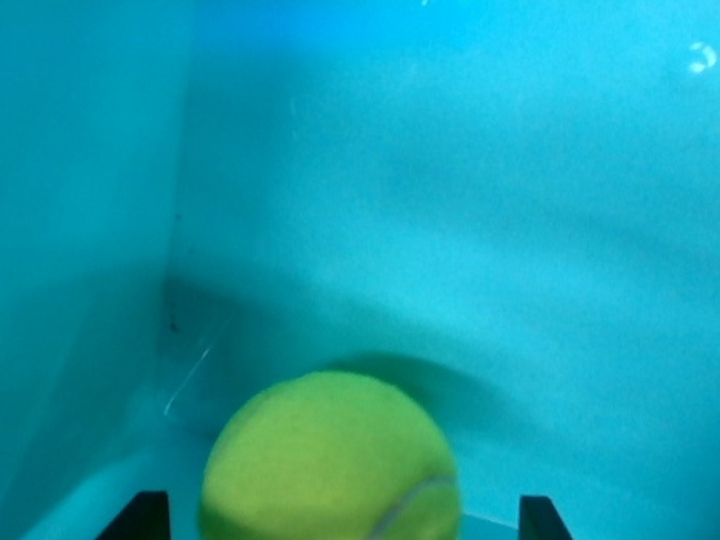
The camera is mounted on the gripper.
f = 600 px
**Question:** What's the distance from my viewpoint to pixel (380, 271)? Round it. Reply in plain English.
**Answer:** Its depth is about 0.16 m.

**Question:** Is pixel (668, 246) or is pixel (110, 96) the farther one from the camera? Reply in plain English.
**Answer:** Pixel (668, 246) is farther.

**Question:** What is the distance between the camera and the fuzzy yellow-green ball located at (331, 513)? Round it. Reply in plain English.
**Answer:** That's 0.13 m.

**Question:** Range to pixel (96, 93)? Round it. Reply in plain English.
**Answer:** Somewhere near 0.11 m.

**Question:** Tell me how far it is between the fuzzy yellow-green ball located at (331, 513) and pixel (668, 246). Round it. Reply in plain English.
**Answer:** The distance is about 0.10 m.

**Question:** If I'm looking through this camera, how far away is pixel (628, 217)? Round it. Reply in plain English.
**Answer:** Somewhere near 0.14 m.

